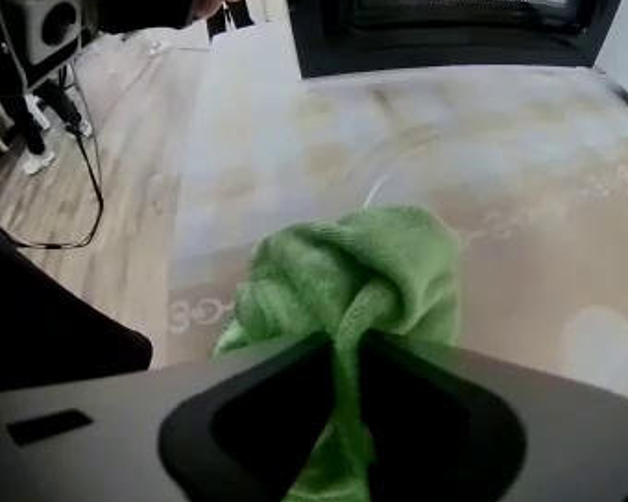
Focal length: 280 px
Quick one: depth of the spot at (165, 196)?
Approximately 134.5 centimeters
Which object, the spot at (342, 178) or the spot at (438, 381), has more distance to the camera?
The spot at (342, 178)
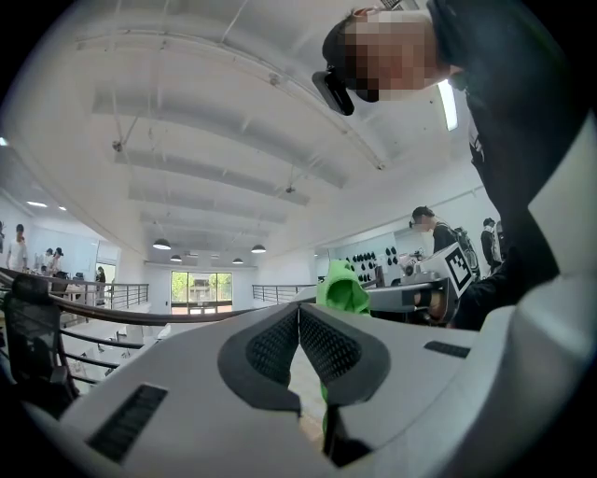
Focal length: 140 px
Quick one: depth of the spot at (305, 128)?
Approximately 201.6 centimeters
Which object, the spot at (313, 320) or the spot at (334, 165), has more distance to the camera?
The spot at (334, 165)
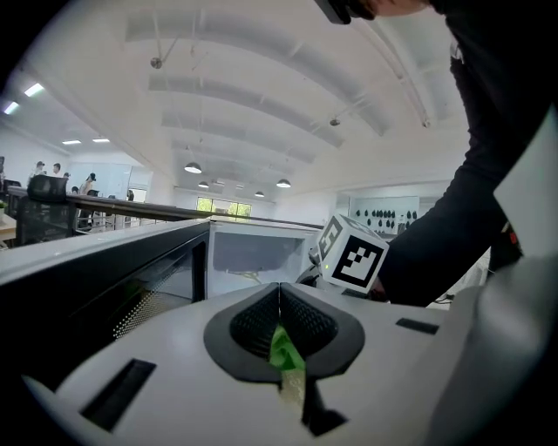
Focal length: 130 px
Quick one: depth of the spot at (365, 321)?
Approximately 4.6 centimeters
Which object, the spot at (253, 199) or the spot at (257, 273), has more distance to the camera?
The spot at (253, 199)
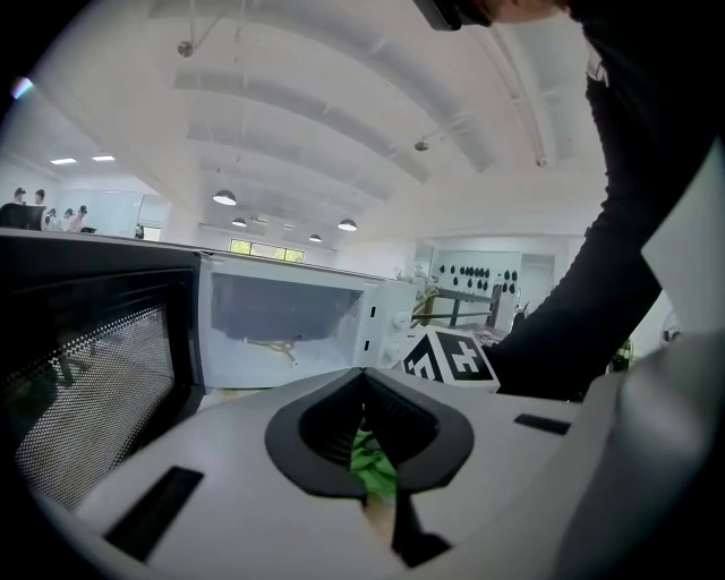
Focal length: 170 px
Quick one: depth of the spot at (305, 193)?
Approximately 408.9 centimeters
Which object, the spot at (451, 364) or the spot at (392, 143), has more distance to the camera?
The spot at (392, 143)
